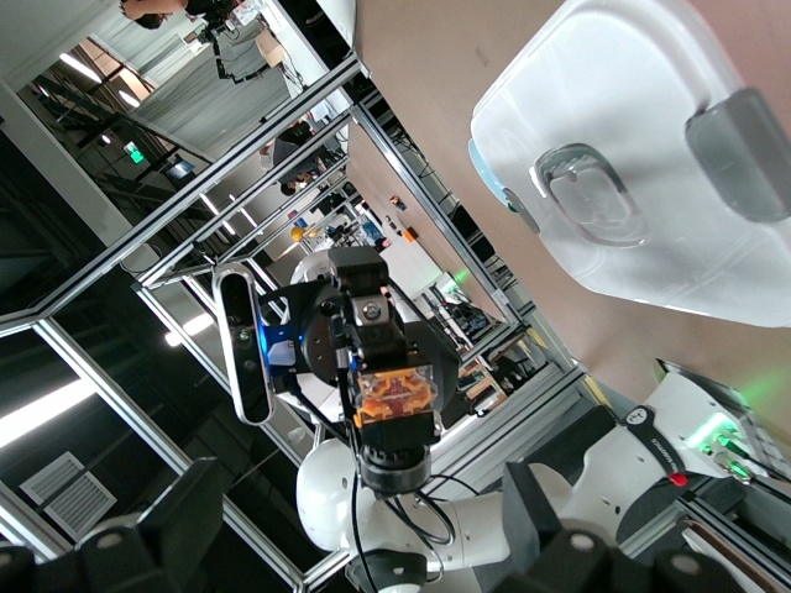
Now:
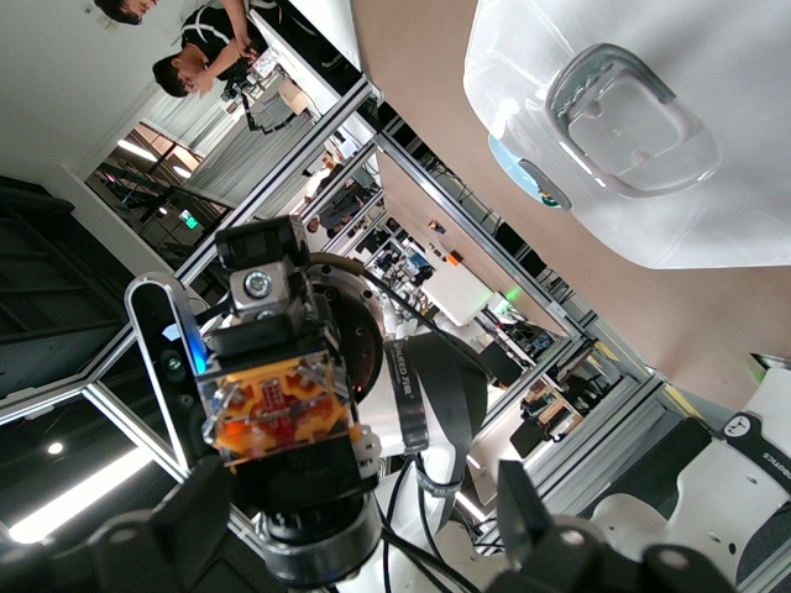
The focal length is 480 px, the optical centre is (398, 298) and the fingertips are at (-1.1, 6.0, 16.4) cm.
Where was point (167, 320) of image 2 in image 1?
[244, 303]
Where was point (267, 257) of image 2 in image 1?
[372, 289]
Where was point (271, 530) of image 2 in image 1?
[371, 458]
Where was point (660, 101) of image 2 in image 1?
[618, 190]
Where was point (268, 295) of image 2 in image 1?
[378, 318]
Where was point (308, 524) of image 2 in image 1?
[399, 459]
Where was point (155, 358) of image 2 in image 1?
[231, 332]
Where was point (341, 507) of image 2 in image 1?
[417, 451]
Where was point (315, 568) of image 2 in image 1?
[393, 484]
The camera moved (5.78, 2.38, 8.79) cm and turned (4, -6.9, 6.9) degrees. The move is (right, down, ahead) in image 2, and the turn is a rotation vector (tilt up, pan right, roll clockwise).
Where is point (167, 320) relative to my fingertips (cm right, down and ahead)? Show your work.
Same point in image 1: (244, 303)
Lens distortion: small
With the camera's turn undone = (244, 303) rotated by (-4, 6.9, -6.9) degrees = (309, 350)
Shift in x = 309 − 167 = 142 px
Pixels from centre = 309 − 398 = -89 px
Depth = (focal length × move right − pixels from centre × move ahead) ÷ shift = (480 × 5.78 − (-89) × 8.79) ÷ 142 = (2774.4 − (-782.31)) ÷ 142 = 3556.71 ÷ 142 = 25.0 cm
Right of the camera = (x − centre x) × depth ÷ focal length = (167 − 398) × 25.0 ÷ 480 = -12.0 cm
Down from the camera = (y − centre y) × depth ÷ focal length = (320 − 298) × 25.0 ÷ 480 = 1.1 cm
Offset = (right, down, depth) − fingertips = (-12.0, 1.1, 25.0) − (-1.1, 6.0, 16.4) = (-10.9, -4.9, 8.6) cm
Between the fingers? no
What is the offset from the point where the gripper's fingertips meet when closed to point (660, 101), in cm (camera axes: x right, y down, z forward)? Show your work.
Same point in image 1: (618, 190)
Lens distortion: small
With the camera's turn undone = (618, 190) rotated by (-4, 6.9, -6.9) degrees = (674, 189)
Shift in y = 189 − 101 = 88 px
Pixels from centre = 189 − 298 = -109 px
Depth = (focal length × move down − pixels from centre × move ahead) ÷ shift = (480 × 2.38 − (-109) × 8.79) ÷ 88 = (1142.4 − (-958.11)) ÷ 88 = 2100.51 ÷ 88 = 23.9 cm
Right of the camera ≈ 13.2 cm
Down from the camera ≈ -9.9 cm
Offset = (right, down, depth) − fingertips = (13.2, -9.9, 23.9) − (-1.1, 6.0, 16.4) = (14.3, -15.9, 7.5) cm
Between the fingers? no
